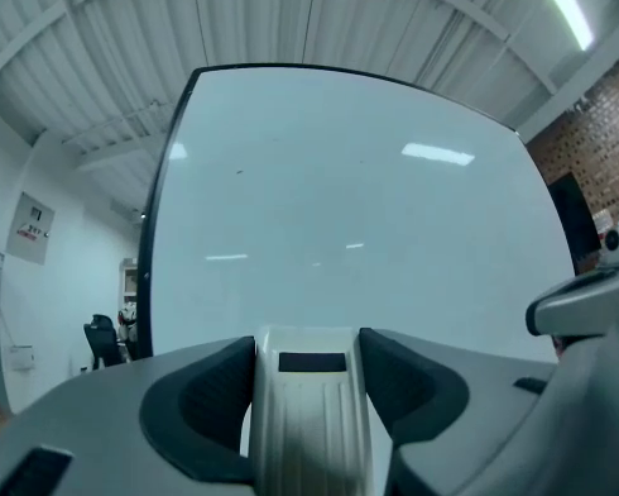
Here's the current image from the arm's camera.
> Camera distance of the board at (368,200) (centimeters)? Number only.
23
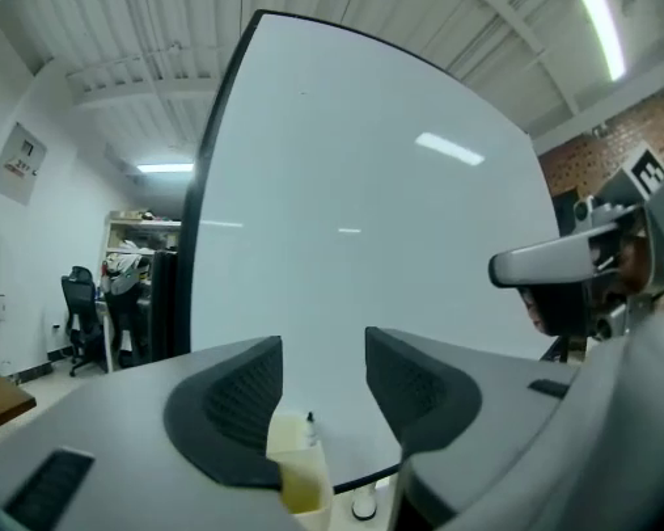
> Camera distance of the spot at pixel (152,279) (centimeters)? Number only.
14
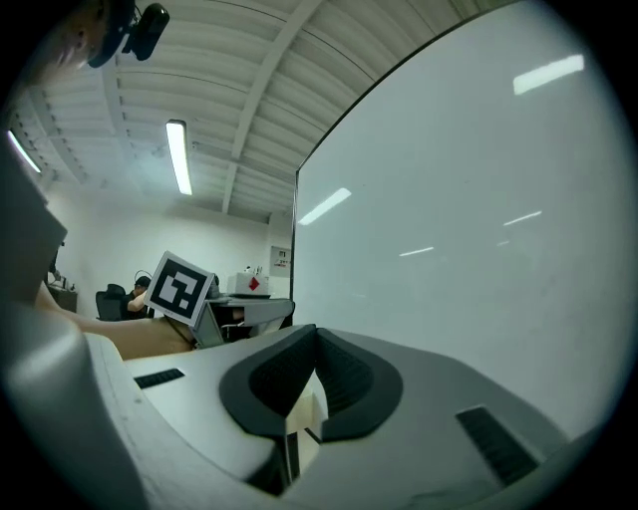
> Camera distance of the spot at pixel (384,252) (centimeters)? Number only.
20
